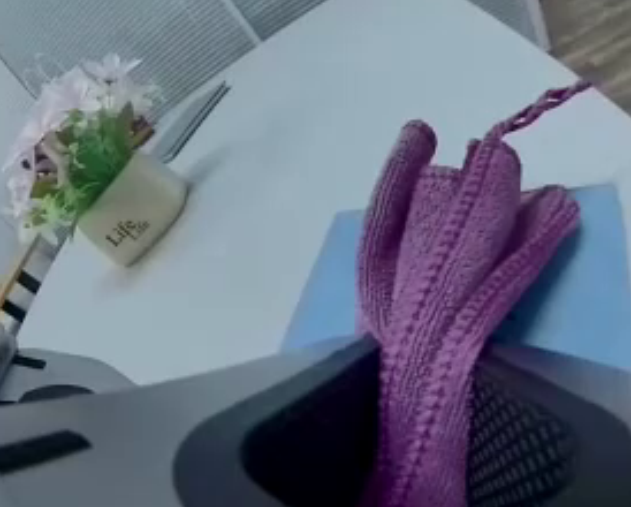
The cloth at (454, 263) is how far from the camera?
9.4 centimeters.
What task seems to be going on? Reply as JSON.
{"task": "holding or moving a purple knitted item over a table"}
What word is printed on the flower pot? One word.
Life
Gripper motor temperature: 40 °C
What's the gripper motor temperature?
40 °C
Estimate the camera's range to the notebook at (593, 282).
9.2 centimeters.
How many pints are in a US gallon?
8 pints
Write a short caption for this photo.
A gripper holds a bunched purple knitted item above a white table with a pot of flowers.
